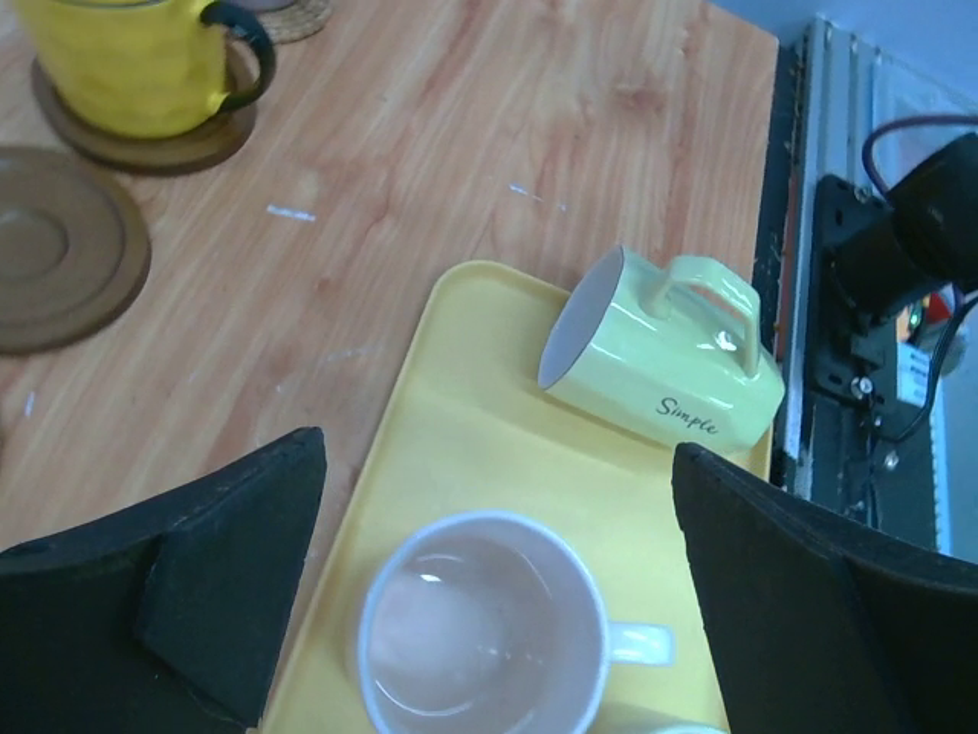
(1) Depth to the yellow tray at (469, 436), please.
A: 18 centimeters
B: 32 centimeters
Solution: B
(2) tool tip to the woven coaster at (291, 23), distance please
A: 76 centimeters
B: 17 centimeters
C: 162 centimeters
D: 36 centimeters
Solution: D
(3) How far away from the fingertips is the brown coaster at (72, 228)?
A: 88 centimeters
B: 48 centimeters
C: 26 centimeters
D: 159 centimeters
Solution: C
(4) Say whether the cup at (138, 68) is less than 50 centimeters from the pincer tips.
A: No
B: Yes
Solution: B
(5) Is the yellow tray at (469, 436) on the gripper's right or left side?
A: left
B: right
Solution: A
